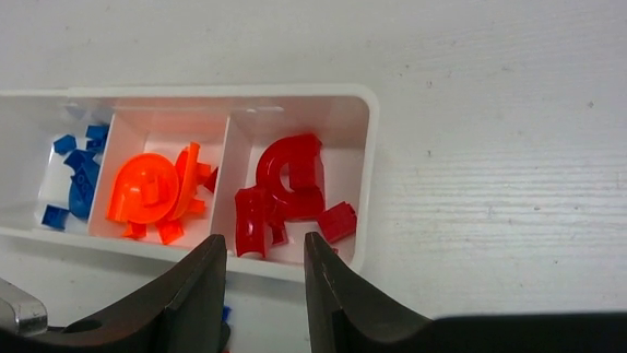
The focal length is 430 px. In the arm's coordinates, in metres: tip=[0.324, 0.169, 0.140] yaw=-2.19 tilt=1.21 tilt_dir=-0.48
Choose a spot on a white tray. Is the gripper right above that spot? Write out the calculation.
White tray: pixel (13, 175)
Going straight down, the gripper lands at: (339, 276)
Offset right in the picture ≈ -0.241 m
Offset up in the picture ≈ 0.081 m
Picture right, in the arm's axes = (cos(yaw), sin(yaw)) = (cos(-2.19), sin(-2.19)) = (-0.580, -0.814)
Picture up, in the arm's axes = (-sin(yaw), cos(yaw)) = (0.814, -0.580)
Move = offset right × picture right + offset up × picture up = -0.241 × (-0.580, -0.814) + 0.081 × (0.814, -0.580) = (0.206, 0.149) m
Target = tip + move = (0.324, 0.169) + (0.206, 0.149) = (0.530, 0.318) m
Distance to move = √(0.206² + 0.149²) = 0.254 m
Lined up (within 0.02 m)? 0.254 ≥ 0.02, so no
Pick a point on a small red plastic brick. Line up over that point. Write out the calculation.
Small red plastic brick: pixel (336, 221)
Going straight down, the gripper lands at: (339, 276)
Offset right in the picture ≈ 0.005 m
Offset up in the picture ≈ 0.028 m
Picture right, in the arm's axes = (cos(yaw), sin(yaw)) = (cos(-2.19), sin(-2.19)) = (-0.580, -0.814)
Picture up, in the arm's axes = (-sin(yaw), cos(yaw)) = (0.814, -0.580)
Move = offset right × picture right + offset up × picture up = 0.005 × (-0.580, -0.814) + 0.028 × (0.814, -0.580) = (0.020, -0.020) m
Target = tip + move = (0.324, 0.169) + (0.020, -0.020) = (0.344, 0.149) m
Distance to move = √(0.020² + (-0.020)²) = 0.028 m
Lined up before the move (within 0.02 m)? 0.028 ≥ 0.02, so no
